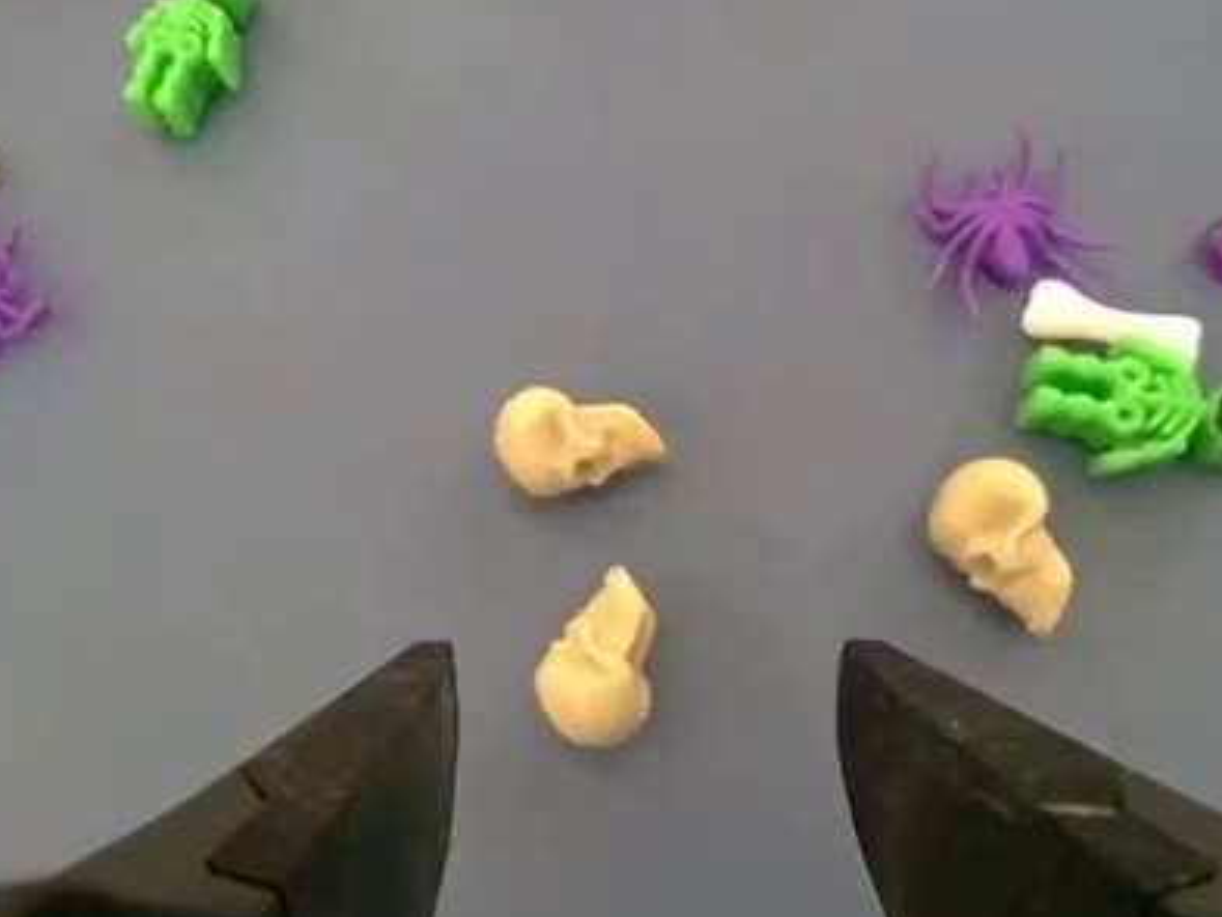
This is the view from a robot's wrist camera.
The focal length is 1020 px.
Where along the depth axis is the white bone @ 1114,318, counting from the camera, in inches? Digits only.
5.9
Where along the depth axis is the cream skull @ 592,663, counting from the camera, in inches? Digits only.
5.5
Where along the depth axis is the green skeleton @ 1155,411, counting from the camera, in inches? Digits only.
5.5
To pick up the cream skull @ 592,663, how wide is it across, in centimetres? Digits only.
1.5
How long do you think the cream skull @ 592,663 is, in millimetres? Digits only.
21
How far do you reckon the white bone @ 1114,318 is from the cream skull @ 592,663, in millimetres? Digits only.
92
